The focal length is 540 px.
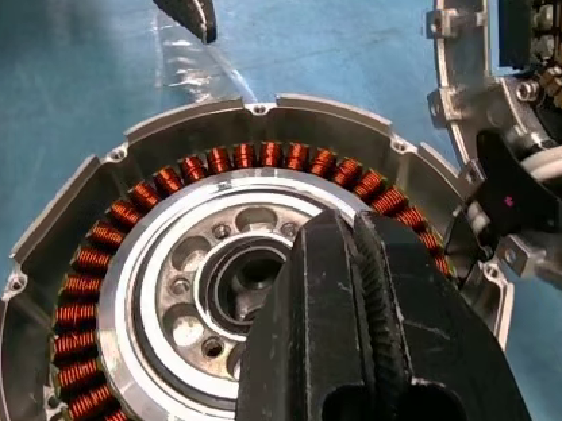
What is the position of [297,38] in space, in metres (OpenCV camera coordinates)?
(0.006, -0.060, 0.183)

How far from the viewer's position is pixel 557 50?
0.287 ft

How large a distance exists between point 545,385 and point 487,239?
3.7 centimetres

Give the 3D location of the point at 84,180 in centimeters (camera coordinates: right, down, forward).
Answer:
(-4.2, -0.6, 11.3)

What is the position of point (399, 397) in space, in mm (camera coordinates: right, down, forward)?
(13, 20, 58)

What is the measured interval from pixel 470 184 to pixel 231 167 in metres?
0.05

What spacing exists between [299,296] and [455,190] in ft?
0.18

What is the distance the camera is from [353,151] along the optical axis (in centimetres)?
12.3

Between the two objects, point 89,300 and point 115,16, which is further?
point 115,16

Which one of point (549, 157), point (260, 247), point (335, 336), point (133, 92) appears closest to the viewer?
point (335, 336)

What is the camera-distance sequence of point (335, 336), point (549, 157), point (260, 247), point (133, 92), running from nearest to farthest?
point (335, 336) → point (549, 157) → point (260, 247) → point (133, 92)

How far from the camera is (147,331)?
0.326 feet

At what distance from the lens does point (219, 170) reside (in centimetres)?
12.1

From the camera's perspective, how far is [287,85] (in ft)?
0.56

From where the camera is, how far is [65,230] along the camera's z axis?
0.11m

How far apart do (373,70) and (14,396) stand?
135 millimetres

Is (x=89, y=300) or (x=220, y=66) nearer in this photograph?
(x=89, y=300)

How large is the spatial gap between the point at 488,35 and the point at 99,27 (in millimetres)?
139

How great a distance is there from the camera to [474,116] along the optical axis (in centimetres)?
10.4

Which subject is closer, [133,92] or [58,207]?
[58,207]

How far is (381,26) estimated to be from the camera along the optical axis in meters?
0.18

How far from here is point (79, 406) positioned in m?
0.10
